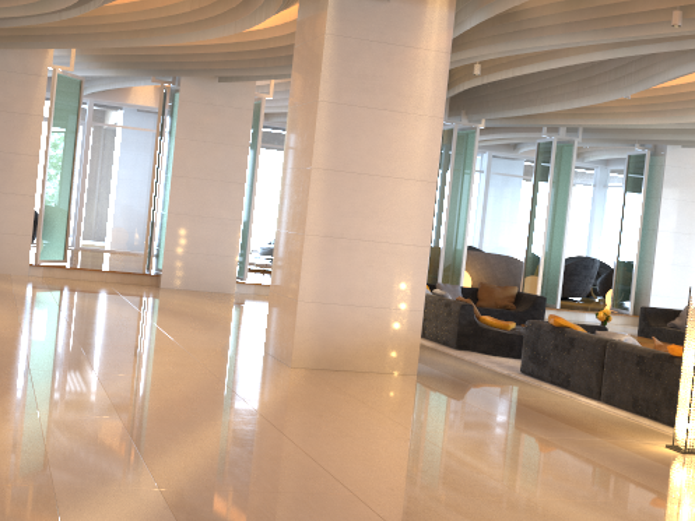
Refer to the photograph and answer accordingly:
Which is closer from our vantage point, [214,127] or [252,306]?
[252,306]

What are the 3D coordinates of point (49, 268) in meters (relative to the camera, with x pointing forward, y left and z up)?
(20.67, 4.84, -0.14)

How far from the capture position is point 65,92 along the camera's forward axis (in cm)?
2095

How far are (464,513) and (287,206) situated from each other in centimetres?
652

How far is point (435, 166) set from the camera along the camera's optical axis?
39.1 ft

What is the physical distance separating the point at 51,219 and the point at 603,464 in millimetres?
14649

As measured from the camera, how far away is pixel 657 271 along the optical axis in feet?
76.7

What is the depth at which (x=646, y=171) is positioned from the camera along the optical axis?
23495mm

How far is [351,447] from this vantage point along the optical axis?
7.79 meters

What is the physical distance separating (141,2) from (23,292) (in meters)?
4.26

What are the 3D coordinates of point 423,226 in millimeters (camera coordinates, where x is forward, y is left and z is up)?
(11911, -730, 323)

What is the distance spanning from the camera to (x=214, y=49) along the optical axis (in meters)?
18.9

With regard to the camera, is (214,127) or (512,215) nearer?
(214,127)

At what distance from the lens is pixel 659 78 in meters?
14.9

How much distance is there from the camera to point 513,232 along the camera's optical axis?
30806mm

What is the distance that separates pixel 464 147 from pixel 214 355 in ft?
38.9

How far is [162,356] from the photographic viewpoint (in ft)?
37.8

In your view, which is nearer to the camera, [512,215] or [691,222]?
[691,222]

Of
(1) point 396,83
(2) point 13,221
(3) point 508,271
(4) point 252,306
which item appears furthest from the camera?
(3) point 508,271

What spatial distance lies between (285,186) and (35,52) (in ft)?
30.8

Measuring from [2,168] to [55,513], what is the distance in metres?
15.6

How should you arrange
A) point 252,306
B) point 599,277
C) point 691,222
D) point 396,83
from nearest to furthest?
point 396,83
point 252,306
point 691,222
point 599,277

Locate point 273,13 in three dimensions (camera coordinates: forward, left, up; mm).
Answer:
(13129, 770, 2598)
